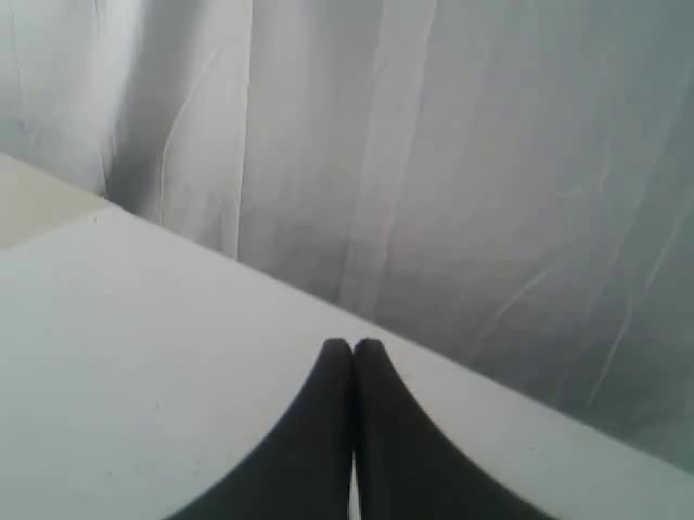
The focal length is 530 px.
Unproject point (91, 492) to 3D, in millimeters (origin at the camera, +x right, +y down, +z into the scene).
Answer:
(-209, 211, 443)

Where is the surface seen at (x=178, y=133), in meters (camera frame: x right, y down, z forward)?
(-0.275, -0.167, 0.880)

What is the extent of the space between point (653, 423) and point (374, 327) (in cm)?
37.8

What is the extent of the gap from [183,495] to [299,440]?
0.444 metres

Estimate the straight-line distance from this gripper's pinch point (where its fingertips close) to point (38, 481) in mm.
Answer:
444

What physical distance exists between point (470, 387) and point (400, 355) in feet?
0.304

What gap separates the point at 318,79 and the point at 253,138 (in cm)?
14.6

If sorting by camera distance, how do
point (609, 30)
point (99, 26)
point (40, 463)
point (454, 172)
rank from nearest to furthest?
point (40, 463) < point (609, 30) < point (454, 172) < point (99, 26)

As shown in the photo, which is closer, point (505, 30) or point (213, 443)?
point (213, 443)

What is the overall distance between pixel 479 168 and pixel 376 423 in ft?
2.083

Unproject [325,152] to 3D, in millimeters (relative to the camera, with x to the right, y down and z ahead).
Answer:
(-29, -121, 774)

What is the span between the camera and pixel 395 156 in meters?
0.730

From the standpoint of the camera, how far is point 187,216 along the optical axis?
931mm

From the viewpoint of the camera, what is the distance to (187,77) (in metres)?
0.837

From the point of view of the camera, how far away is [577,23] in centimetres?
58.5

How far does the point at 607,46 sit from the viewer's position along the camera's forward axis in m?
0.580

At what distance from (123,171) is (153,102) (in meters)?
0.156

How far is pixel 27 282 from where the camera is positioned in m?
0.663

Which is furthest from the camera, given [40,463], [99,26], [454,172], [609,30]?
[99,26]

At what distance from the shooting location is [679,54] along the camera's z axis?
1.820ft

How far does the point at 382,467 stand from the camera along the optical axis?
70 mm

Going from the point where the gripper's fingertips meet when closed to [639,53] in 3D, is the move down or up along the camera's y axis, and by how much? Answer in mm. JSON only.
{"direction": "up", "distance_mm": 224}

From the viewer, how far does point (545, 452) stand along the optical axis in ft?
1.946

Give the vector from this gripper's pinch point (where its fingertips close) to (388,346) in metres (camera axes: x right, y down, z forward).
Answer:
(0.054, 0.113, 0.580)

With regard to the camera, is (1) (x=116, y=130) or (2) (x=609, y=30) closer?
(2) (x=609, y=30)

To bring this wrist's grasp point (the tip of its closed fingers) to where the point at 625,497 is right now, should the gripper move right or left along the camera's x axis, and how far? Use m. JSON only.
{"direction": "right", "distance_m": 0.288}
